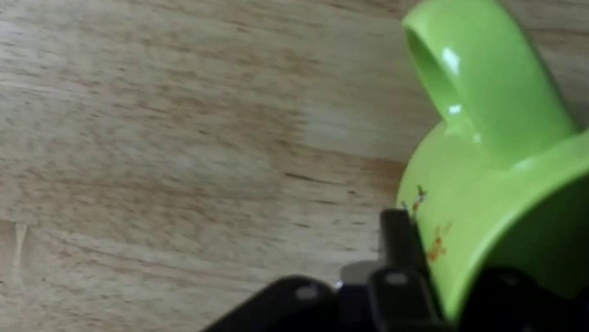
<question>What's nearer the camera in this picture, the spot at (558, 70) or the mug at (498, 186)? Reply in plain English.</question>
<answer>Should be the mug at (498, 186).</answer>
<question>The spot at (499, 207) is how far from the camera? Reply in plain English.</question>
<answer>4.7 inches.</answer>
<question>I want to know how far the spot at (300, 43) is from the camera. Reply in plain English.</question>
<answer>Roughly 8.9 inches from the viewpoint.</answer>
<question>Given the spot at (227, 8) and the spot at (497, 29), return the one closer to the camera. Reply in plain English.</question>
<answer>The spot at (497, 29) is closest.</answer>
